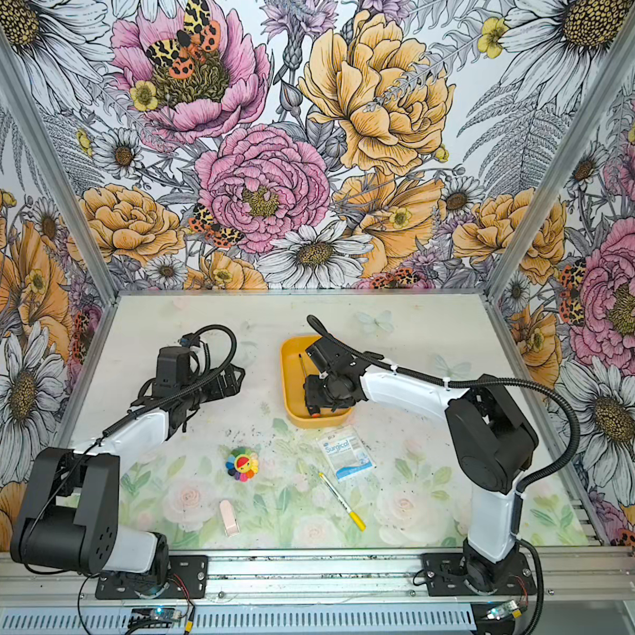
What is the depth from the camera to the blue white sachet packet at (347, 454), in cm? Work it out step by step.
Real size ≈ 9.8 cm
Edges: (337, 434), (357, 475)
Size in pixels = √((357 − 337)² + (475 − 434)²) = 46 px
Focal length ≈ 400 px
Depth = focal length × real size / size in pixels = 400 × 9.8 / 46 = 85.2 cm
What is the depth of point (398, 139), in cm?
93.0
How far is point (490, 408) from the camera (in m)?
0.57
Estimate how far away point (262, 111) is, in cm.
87.9
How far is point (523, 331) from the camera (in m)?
1.13
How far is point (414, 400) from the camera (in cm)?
59.9
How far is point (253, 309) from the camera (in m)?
1.21
